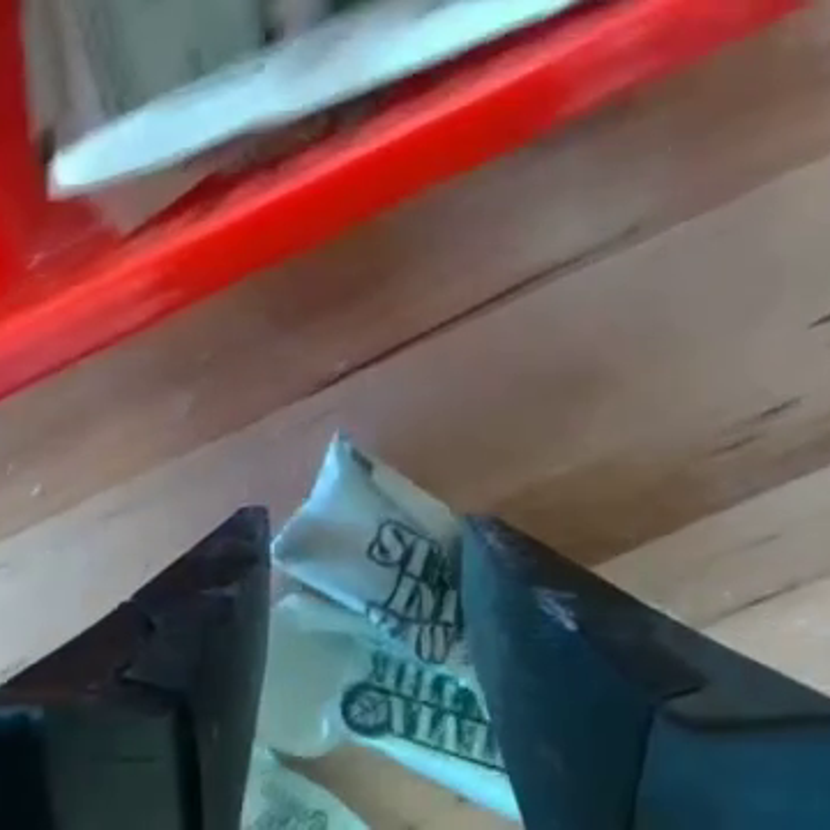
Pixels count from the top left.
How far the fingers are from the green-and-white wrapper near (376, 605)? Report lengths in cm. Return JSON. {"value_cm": 0.8}
